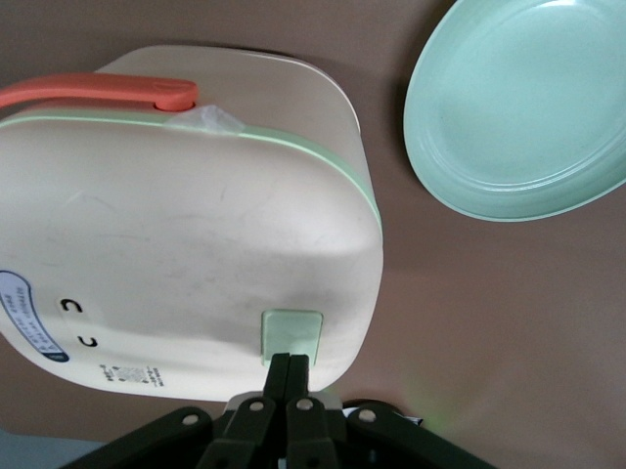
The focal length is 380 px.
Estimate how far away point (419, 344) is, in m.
0.471
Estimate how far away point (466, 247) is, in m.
0.370
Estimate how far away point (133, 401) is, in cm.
59.1
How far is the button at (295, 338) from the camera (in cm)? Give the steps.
Physical size: about 2.6 cm
Edge pixels: (261, 338), (319, 338)
Size in the image = 319 - 261 = 58 px
Distance from the camera = focal length * physical size / size in the image = 380 * 2.6 / 58 = 17.0 cm
